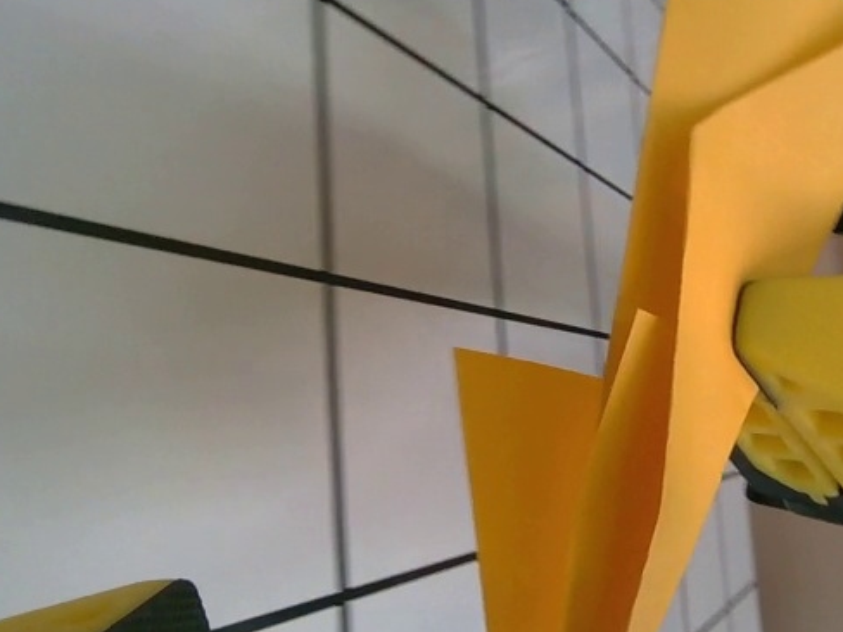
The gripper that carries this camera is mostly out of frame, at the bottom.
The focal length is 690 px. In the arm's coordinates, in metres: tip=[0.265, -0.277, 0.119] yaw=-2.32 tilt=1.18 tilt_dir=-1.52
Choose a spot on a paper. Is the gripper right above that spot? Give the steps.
Paper: at (776, 94)
Where the gripper would land: (95, 588)
Offset right in the image ~ 0.041 m
Offset up in the image ~ 0.097 m
Image right, in the arm's axes = (cos(yaw), sin(yaw)) = (cos(-2.32), sin(-2.32)) = (-0.681, -0.732)
Image up, in the arm's axes = (-sin(yaw), cos(yaw)) = (0.732, -0.681)
Move = offset right * image right + offset up * image up = 0.041 * (-0.681, -0.732) + 0.097 * (0.732, -0.681) = (0.043, -0.096) m
Goal = tip + move = (0.265, -0.277) + (0.043, -0.096) = (0.308, -0.373) m
Length of the move = sqrt(0.043**2 + (-0.096)**2) = 0.105 m
Lined up (within 0.02 m)? 0.105 >= 0.02, so no
